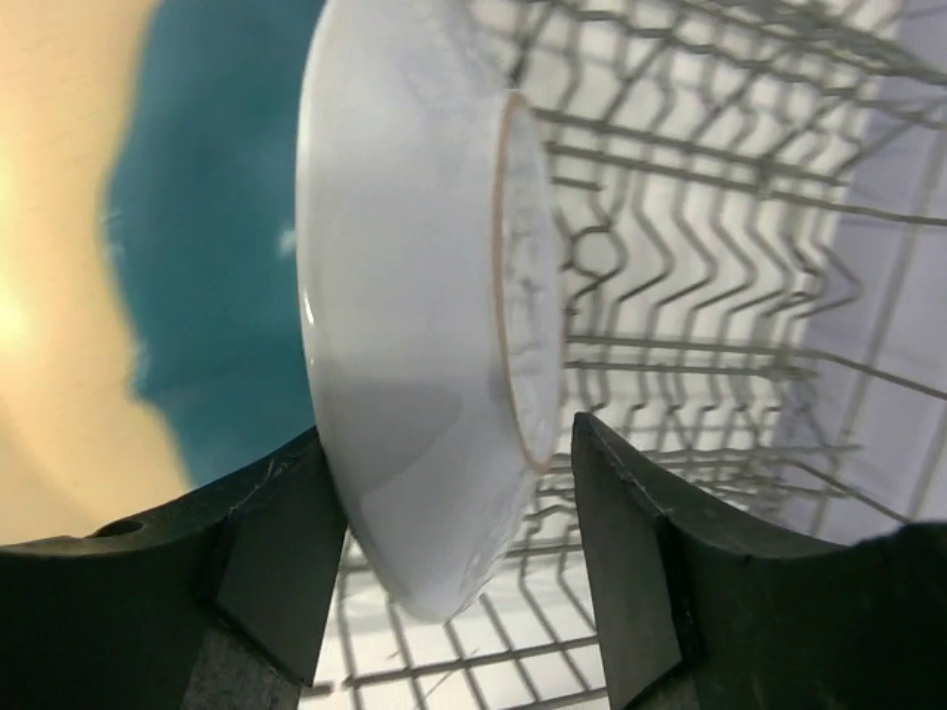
Which side of the image is free of the dish rack at <747, 148>, right or left?
a) right
b) left
b
Where should a highlight box go to cover the dish rack at <747, 148>, right or left?
a) right
b) left
a
